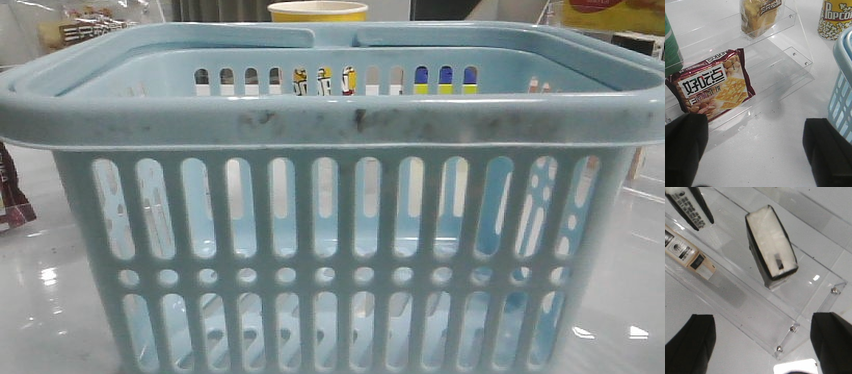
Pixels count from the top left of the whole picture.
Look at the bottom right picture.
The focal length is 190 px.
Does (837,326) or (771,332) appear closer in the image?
(837,326)

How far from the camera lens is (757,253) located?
0.15 meters

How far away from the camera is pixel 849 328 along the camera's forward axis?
9.1 centimetres

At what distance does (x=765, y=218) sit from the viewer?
0.476ft

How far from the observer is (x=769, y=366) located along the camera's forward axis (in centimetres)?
27.0

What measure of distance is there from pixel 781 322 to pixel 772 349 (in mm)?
39

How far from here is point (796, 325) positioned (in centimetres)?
28.0

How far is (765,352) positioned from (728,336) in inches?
2.25

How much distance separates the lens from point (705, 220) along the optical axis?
21.0 cm

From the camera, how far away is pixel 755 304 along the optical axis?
28.5cm

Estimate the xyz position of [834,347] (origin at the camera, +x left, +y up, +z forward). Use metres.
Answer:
(-0.033, -0.029, 0.084)

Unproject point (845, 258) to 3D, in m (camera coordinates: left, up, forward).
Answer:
(-0.135, 0.034, 0.300)

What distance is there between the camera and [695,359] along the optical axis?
3.07 inches

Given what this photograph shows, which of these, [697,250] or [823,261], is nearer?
[697,250]

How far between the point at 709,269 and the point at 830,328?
0.20 m

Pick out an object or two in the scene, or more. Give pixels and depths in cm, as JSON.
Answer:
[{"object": "tissue", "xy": [770, 245], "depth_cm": 14.2}, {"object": "cream tube", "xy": [674, 241], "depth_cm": 20.6}]

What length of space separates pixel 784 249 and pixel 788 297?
0.15m

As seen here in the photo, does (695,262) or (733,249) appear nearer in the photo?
(695,262)
